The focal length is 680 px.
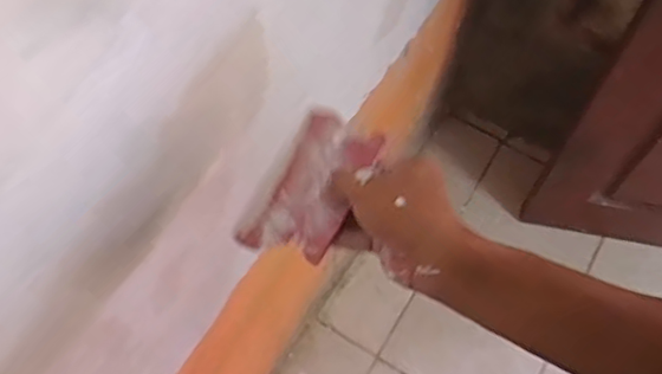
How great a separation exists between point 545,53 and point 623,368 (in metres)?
1.213

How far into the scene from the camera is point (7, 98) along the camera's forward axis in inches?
12.42

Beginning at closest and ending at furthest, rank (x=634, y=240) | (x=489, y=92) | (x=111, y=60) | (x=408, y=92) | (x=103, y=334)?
(x=111, y=60), (x=103, y=334), (x=408, y=92), (x=634, y=240), (x=489, y=92)

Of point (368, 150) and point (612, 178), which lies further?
point (612, 178)

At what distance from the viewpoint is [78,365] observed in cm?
54.3

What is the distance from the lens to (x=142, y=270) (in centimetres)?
57.6

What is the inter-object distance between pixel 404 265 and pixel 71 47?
0.231 m

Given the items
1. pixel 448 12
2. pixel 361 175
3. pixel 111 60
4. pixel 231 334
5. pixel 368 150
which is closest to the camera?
pixel 111 60

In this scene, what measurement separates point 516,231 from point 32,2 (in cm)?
136.7

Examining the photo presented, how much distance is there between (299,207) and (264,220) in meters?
0.038

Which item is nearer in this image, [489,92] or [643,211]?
[643,211]

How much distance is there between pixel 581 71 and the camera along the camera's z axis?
59.12 inches

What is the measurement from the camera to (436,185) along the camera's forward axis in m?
0.458

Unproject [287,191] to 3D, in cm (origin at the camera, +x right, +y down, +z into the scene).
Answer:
(-3.4, 0.3, 52.7)

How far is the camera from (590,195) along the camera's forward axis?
1446 mm

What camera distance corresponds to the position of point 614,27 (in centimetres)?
132.3

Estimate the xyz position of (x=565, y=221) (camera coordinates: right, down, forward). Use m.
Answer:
(0.536, 0.080, 1.547)

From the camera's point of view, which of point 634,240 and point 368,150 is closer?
point 368,150

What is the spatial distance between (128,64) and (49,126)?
0.061 metres

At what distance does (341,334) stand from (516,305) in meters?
1.088

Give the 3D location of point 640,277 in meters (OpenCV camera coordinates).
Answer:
(0.746, 0.218, 1.634)

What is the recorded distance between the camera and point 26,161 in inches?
13.80

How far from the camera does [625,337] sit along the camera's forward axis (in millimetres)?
413
